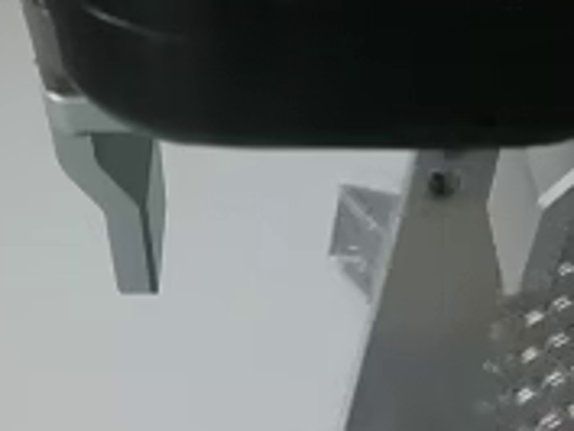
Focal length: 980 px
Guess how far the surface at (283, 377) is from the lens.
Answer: Roughly 110.0 centimetres.
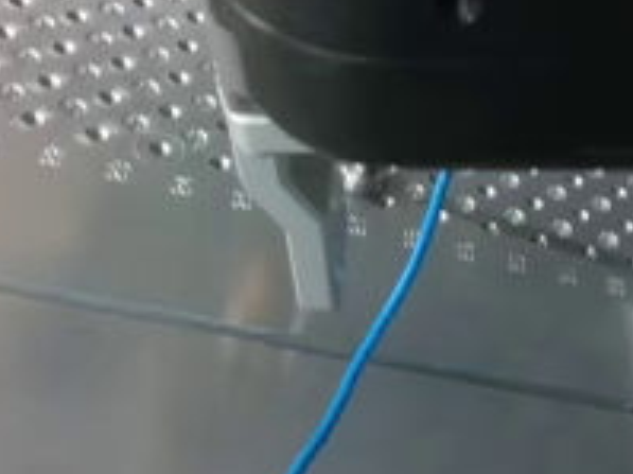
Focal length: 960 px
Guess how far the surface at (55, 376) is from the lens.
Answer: Roughly 26.6 centimetres.
